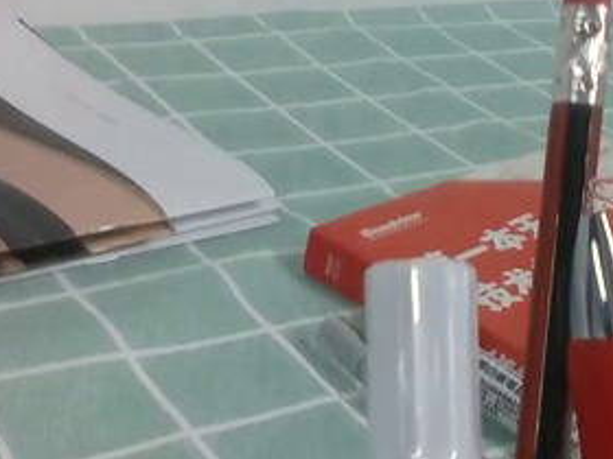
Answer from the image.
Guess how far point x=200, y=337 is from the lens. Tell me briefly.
The camera is separated from point x=200, y=337 by 37.3 cm.
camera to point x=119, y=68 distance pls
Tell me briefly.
The camera's distance to point x=119, y=68 comes out to 56.0 cm.
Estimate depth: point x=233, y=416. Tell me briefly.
Point x=233, y=416 sits 34.0 cm from the camera.
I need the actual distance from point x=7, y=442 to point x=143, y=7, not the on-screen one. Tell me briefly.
Straight-line distance, point x=7, y=442 to point x=143, y=7: 33.8 cm.
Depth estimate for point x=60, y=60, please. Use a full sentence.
From the viewpoint of this photo, point x=60, y=60 is 55.2 cm away.
